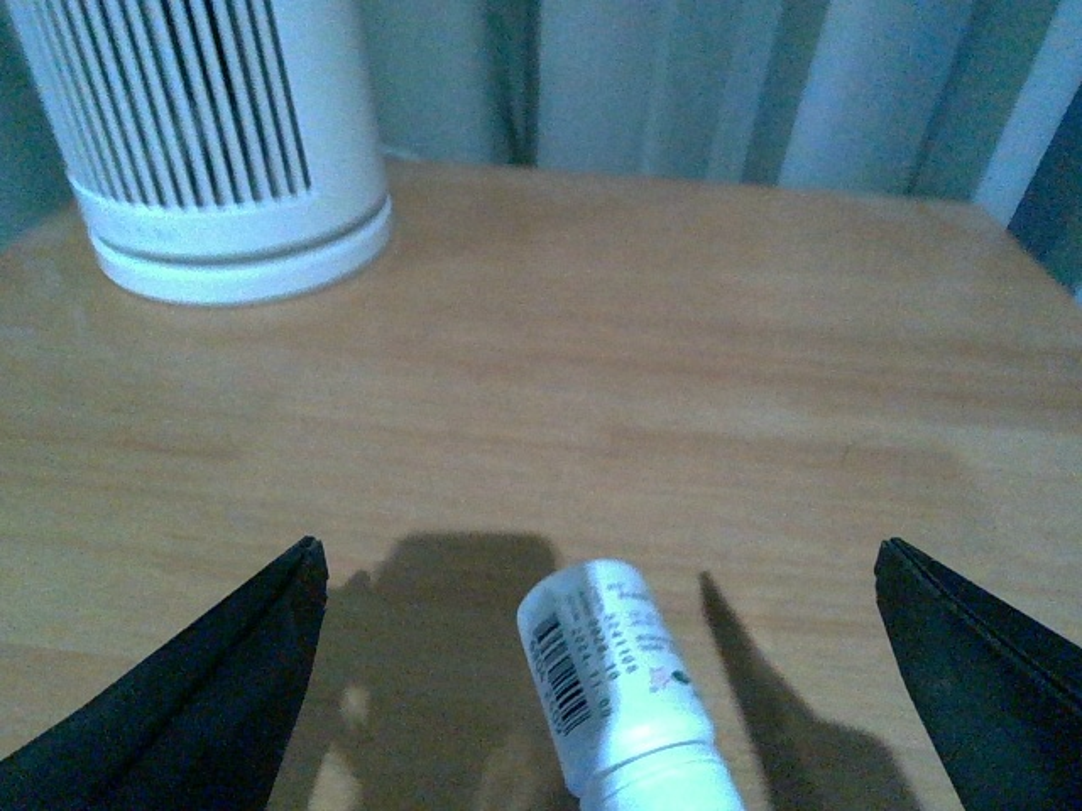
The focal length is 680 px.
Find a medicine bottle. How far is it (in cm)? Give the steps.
Position in the image: (611, 688)
Edges: (548, 728), (688, 676)
Size in the image = sqrt((688 - 548)^2 + (728 - 676)^2) = 149 px
Actual size ≈ 2.7 cm
Distance from the camera = focal length * actual size / size in the image = 680 * 2.7 / 149 = 12.3 cm
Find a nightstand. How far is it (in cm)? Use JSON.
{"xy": [710, 338], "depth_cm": 25.2}
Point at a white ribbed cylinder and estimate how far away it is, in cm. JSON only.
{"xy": [210, 136], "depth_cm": 22.4}
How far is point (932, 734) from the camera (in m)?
0.09
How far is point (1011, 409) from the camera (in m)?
0.23
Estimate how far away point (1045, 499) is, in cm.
19.5
